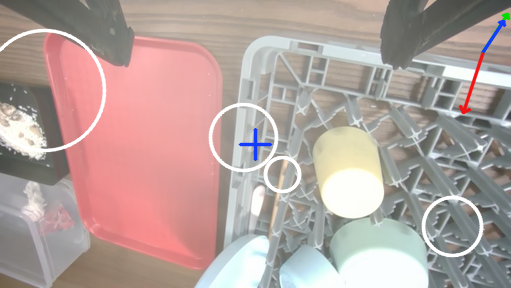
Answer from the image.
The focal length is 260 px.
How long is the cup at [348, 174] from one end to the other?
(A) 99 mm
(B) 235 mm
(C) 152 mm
A
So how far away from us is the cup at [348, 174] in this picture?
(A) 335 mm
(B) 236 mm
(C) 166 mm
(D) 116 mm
B
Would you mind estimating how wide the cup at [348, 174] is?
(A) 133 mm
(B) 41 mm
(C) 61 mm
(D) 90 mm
C
